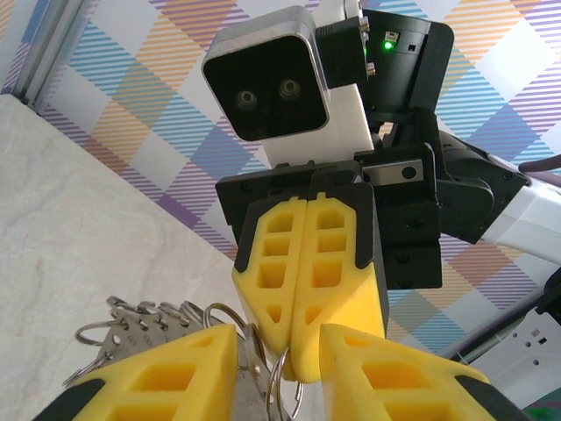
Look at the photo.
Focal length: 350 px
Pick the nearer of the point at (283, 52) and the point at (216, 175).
the point at (283, 52)

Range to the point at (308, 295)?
roughly 10.8 cm

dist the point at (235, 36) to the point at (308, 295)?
roughly 9.6 cm

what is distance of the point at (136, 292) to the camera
roughly 45.3 cm

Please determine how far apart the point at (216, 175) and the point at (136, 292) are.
roughly 28.6 cm

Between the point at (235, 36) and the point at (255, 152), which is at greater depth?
the point at (255, 152)

